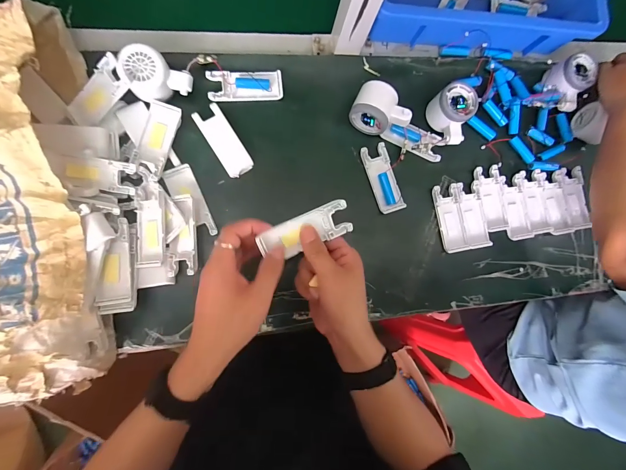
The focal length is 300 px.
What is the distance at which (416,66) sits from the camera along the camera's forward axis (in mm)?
485

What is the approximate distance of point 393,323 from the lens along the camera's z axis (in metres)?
1.130

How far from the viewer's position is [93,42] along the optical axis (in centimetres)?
42.0

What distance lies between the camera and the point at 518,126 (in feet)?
1.620

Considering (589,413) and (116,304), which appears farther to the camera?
(589,413)

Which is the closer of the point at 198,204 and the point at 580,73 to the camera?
the point at 198,204

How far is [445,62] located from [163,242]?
0.513 meters

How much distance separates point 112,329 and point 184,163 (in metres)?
0.236

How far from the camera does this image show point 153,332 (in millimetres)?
394

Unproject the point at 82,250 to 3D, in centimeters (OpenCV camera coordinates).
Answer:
(-27.1, 1.8, 34.9)

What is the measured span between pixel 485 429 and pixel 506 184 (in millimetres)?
1391

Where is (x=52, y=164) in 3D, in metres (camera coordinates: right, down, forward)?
(-0.304, -0.083, 0.347)

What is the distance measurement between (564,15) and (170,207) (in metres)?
0.726

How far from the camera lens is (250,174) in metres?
0.431

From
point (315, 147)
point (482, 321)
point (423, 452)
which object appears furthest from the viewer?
point (482, 321)

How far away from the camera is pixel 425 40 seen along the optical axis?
0.504 meters

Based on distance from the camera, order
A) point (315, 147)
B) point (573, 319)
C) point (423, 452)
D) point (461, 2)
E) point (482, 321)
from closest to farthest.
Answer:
point (423, 452) < point (315, 147) < point (461, 2) < point (573, 319) < point (482, 321)

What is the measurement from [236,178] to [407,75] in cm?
32.0

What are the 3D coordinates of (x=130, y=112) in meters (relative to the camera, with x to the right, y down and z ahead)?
(-0.249, -0.167, 0.405)

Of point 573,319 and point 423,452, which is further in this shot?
point 573,319

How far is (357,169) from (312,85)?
0.469 feet

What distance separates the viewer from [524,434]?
1359mm

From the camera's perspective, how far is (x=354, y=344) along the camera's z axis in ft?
1.041
